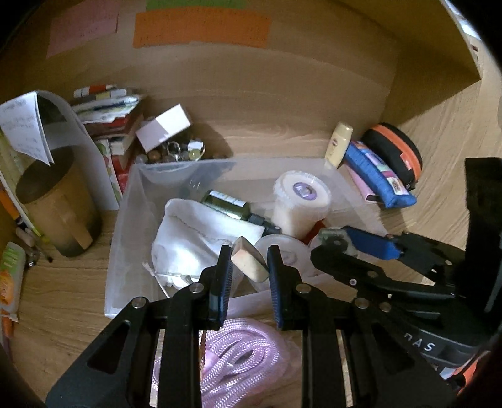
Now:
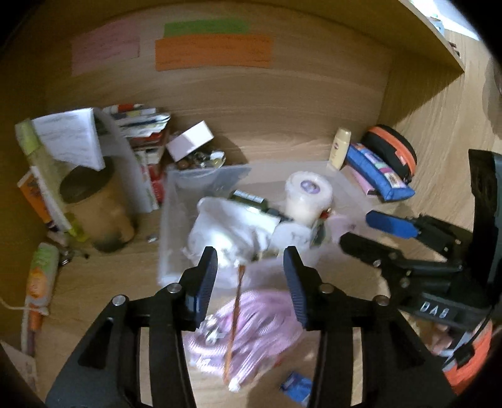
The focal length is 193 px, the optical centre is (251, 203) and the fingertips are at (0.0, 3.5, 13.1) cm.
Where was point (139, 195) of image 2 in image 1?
[103, 191]
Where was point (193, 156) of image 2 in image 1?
[166, 147]
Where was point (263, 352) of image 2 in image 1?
[242, 391]
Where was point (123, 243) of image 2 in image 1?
[84, 248]
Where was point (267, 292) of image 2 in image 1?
[244, 322]
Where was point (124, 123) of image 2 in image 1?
[90, 106]
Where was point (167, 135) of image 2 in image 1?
[138, 121]
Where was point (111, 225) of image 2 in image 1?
[64, 230]
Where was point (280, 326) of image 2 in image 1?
[260, 363]
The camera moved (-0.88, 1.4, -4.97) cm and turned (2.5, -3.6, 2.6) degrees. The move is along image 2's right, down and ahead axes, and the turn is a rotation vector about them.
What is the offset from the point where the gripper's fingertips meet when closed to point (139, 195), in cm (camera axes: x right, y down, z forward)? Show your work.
Match in image 1: (103, 191)
Lens distortion: too large to triangulate
Estimated depth ≈ 26.9 cm
Right of the camera ≈ -17.7 cm
Down from the camera ≈ -1.2 cm
Offset = (right, down, depth) - fingertips = (-17.7, -1.2, 26.9) - (0.0, 3.5, 13.1) = (-17.7, -4.7, 13.8) cm
Is that point where the fingertips would close? no
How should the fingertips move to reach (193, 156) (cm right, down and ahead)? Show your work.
Match in image 1: (166, 147)
Lens distortion: too large to triangulate
Estimated depth ≈ 29.1 cm
Right of the camera ≈ -9.1 cm
Down from the camera ≈ -7.4 cm
Offset = (right, down, depth) - fingertips = (-9.1, -7.4, 29.1) - (0.0, 3.5, 13.1) = (-9.1, -10.9, 16.0) cm
Is that point where the fingertips would close? no
